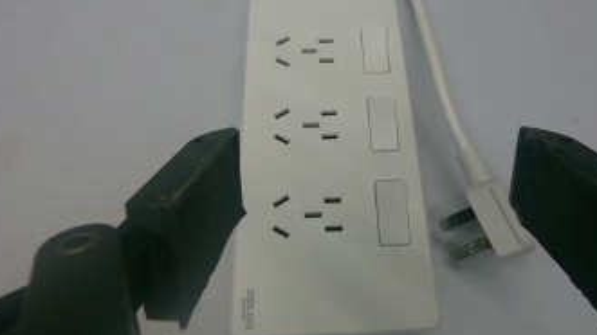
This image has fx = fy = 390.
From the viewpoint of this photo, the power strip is 6 inches away.
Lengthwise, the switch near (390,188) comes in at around 1 inch.
